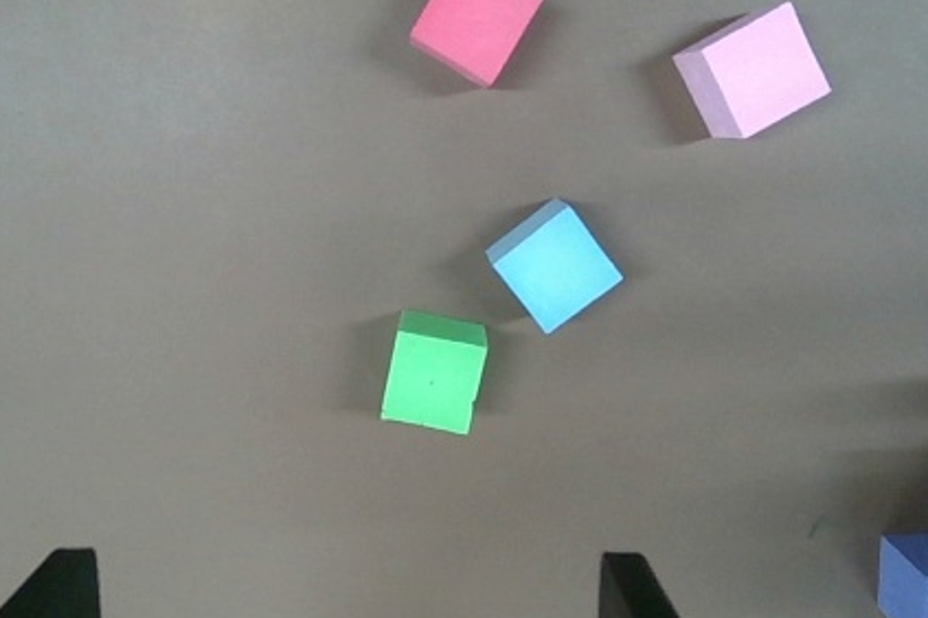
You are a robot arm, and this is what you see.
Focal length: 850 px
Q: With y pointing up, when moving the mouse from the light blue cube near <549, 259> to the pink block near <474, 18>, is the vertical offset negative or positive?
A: positive
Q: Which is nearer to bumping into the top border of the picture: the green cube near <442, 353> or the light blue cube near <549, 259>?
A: the light blue cube
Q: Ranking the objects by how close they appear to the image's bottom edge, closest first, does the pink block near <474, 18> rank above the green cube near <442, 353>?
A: no
